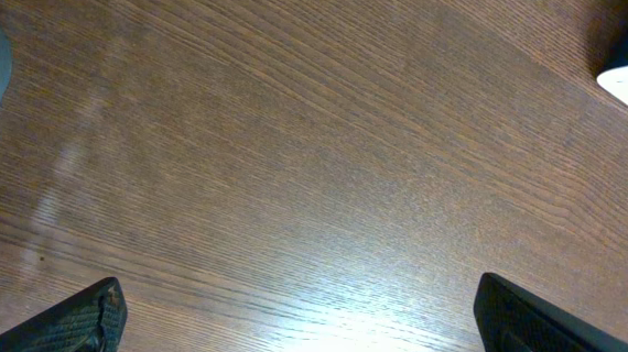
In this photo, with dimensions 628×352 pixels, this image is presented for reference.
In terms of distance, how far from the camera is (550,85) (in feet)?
0.922

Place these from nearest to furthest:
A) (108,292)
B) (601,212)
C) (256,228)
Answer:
1. (108,292)
2. (256,228)
3. (601,212)

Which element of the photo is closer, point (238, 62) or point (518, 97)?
point (238, 62)

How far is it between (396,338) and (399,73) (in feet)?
0.709

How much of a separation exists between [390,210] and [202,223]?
0.140 m

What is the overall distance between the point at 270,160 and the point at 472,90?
0.520 ft

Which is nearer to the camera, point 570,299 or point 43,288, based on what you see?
point 43,288

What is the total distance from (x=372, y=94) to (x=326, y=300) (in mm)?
162

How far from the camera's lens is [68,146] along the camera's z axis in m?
0.219

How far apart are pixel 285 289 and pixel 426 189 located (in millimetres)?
133

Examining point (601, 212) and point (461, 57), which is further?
point (601, 212)

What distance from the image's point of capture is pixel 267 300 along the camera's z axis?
27.2 centimetres

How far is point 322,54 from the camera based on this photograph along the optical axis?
0.240 m

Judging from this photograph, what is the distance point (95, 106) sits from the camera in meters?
0.217

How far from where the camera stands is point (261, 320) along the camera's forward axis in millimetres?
275

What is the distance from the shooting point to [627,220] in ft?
1.077

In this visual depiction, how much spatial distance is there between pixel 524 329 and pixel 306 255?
202mm

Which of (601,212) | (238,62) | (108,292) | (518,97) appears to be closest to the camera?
(108,292)

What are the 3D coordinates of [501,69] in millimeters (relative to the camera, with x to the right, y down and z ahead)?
(141, -80, 270)

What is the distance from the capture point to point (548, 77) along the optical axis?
27.9cm

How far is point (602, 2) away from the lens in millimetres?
274

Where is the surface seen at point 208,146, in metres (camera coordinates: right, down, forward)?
(-0.071, -0.020, 0.238)

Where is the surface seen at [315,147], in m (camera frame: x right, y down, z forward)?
(0.001, -0.020, 0.253)
